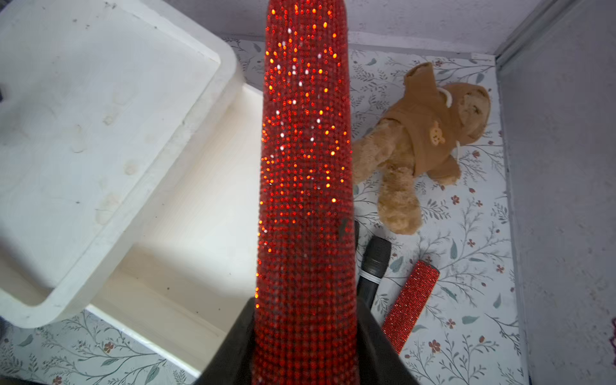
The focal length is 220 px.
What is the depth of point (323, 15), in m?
0.085
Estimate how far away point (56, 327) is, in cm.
39.1
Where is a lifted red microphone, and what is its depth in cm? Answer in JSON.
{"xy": [305, 200], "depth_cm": 7.4}
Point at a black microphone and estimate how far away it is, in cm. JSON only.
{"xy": [373, 263], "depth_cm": 36.6}
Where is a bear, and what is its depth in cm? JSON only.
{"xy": [416, 147], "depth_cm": 36.2}
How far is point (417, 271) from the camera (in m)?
0.374
